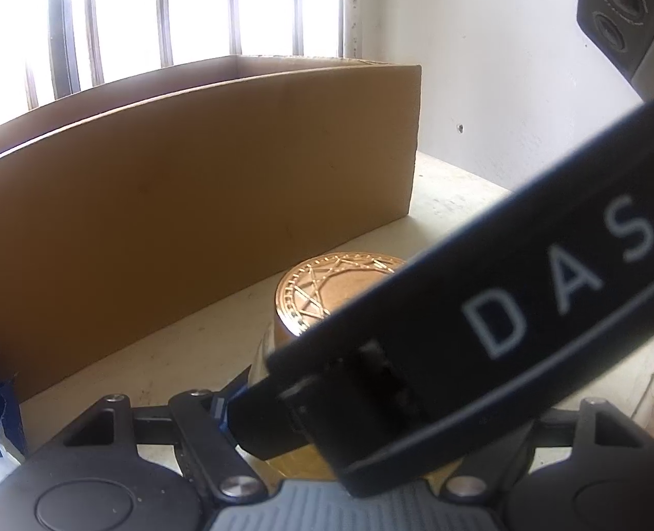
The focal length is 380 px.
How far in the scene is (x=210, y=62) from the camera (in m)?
0.436

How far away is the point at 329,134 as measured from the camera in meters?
0.232

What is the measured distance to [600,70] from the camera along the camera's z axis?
439 millimetres

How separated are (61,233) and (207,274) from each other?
9.2 centimetres

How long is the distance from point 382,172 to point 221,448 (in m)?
0.240

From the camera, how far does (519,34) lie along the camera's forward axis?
0.538m

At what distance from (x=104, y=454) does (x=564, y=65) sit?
2.379 ft

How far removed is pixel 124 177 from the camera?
0.165m

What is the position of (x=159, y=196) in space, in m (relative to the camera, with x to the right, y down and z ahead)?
(-0.086, -0.036, 0.182)

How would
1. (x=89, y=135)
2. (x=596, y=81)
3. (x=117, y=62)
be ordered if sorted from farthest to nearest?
(x=117, y=62) > (x=596, y=81) > (x=89, y=135)

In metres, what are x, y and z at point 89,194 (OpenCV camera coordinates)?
(-0.113, -0.035, 0.156)

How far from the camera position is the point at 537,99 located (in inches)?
22.47

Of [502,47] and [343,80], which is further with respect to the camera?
[502,47]

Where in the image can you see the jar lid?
(331,289)

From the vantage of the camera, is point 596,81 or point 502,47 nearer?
point 596,81

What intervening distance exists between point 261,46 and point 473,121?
0.461 meters

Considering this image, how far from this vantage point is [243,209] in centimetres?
22.0

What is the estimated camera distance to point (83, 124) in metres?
0.140
